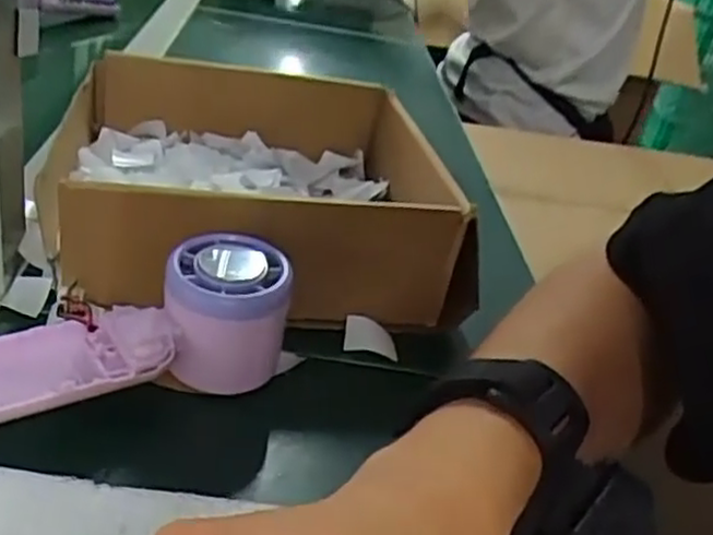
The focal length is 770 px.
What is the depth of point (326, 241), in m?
0.43
